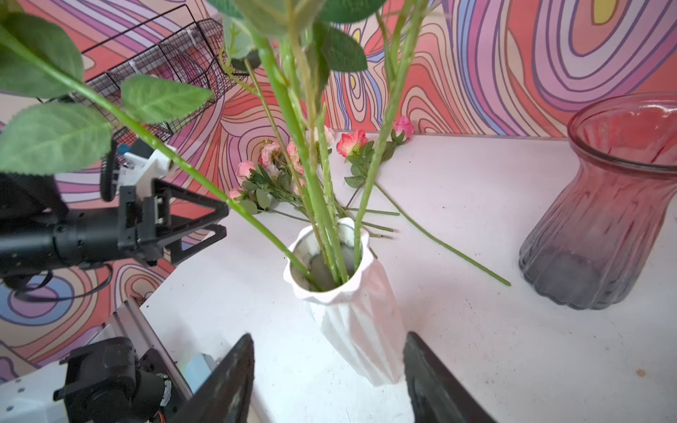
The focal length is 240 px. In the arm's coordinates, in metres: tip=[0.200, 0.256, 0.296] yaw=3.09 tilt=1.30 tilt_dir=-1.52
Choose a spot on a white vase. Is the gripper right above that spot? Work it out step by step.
White vase: at (353, 312)
Spot straight below the gripper: below the picture
Error right in the picture: about -0.001 m
Error up in the picture: about 0.047 m
Picture right, in the arm's axes = (cos(yaw), sin(yaw)) = (cos(3.09), sin(3.09)) = (-0.999, 0.052)
Picture up, in the arm's axes = (-sin(yaw), cos(yaw)) = (-0.052, -0.999)
Move = error right * picture right + error up * picture up = -0.001 * (-0.999, 0.052) + 0.047 * (-0.052, -0.999) = (-0.001, -0.047) m
New position = tip + move = (0.200, 0.256) + (-0.001, -0.047) = (0.199, 0.209) m
Distance to move = sqrt((-0.001)^2 + (-0.047)^2) = 0.047 m
Lined up (within 0.02 m)? 0.047 >= 0.02, so no
